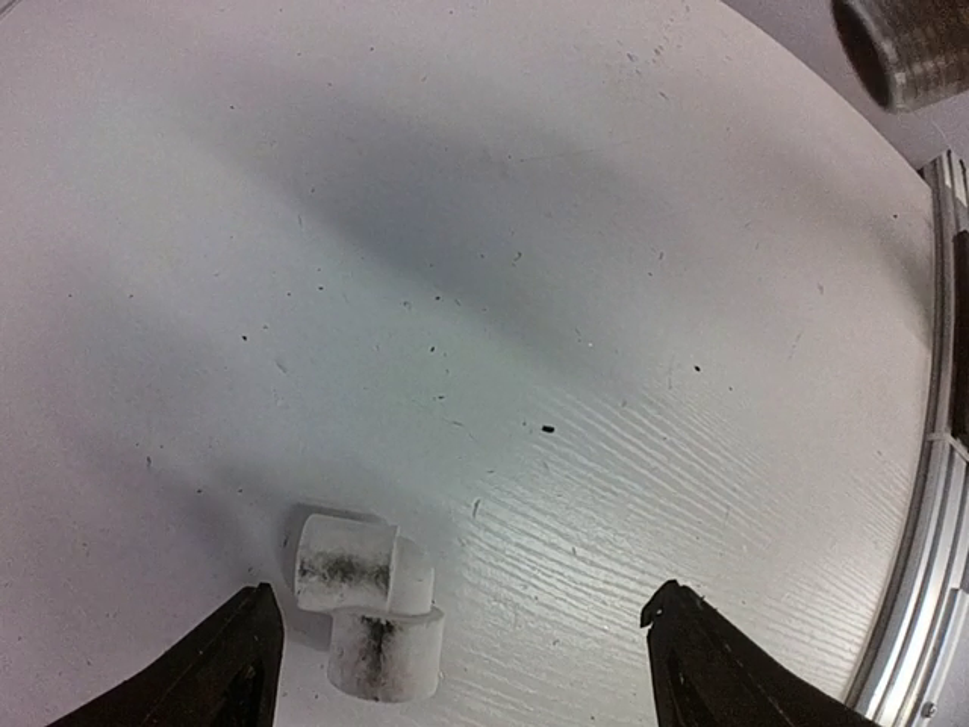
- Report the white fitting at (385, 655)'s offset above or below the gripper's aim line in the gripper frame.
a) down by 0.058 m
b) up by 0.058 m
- a)
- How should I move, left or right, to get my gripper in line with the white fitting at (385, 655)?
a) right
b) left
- b)
